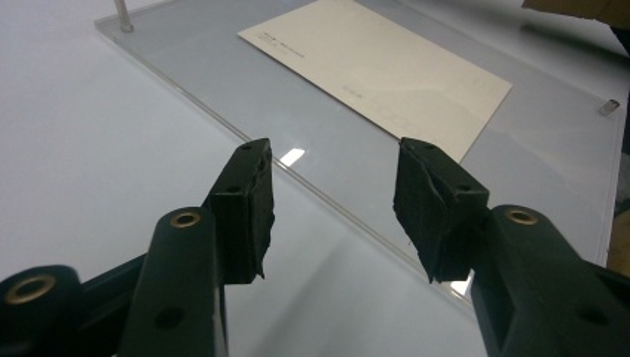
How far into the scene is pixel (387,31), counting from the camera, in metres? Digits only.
0.288
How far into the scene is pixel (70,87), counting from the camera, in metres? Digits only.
0.186
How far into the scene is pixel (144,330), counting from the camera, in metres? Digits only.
0.048
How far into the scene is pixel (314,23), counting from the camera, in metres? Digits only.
0.276
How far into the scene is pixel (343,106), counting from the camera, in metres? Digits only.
0.215
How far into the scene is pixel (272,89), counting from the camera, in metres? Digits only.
0.214
